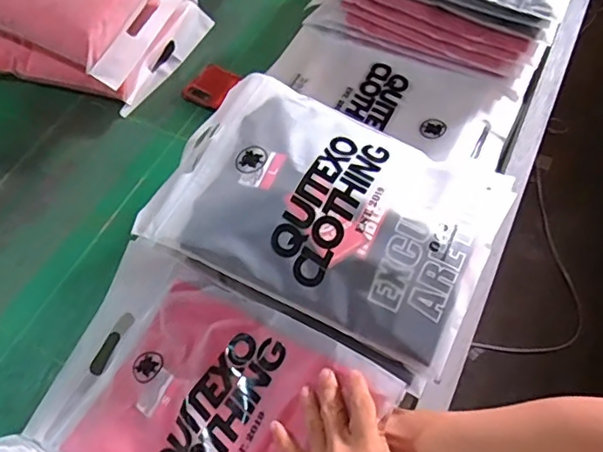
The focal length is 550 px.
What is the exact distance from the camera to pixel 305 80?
860 millimetres

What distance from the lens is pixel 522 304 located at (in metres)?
1.600

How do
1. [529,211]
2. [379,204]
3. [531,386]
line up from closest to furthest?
[379,204]
[531,386]
[529,211]

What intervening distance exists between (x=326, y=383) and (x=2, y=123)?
64.8 centimetres

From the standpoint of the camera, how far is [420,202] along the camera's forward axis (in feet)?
1.883

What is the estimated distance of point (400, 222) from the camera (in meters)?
0.551

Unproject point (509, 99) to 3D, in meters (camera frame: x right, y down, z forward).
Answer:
(0.307, -0.186, 0.821)

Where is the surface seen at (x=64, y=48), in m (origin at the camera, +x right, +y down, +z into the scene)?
(-0.336, -0.251, 0.761)

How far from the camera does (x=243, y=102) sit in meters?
0.653

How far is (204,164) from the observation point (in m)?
0.608

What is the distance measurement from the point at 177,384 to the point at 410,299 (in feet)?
0.816

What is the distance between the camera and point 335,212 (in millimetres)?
556

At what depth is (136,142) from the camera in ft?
2.645

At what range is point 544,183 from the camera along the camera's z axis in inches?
69.46

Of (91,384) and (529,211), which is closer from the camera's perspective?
(91,384)

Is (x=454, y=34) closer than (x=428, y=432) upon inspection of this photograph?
No

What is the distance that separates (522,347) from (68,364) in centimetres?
128.0

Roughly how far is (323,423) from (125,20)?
0.624 m

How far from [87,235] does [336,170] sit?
367 mm

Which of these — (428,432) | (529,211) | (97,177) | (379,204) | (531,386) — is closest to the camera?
(428,432)

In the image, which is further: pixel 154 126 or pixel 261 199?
pixel 154 126

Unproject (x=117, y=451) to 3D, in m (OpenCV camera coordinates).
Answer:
(-0.184, 0.225, 0.540)

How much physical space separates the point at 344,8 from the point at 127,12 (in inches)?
12.90
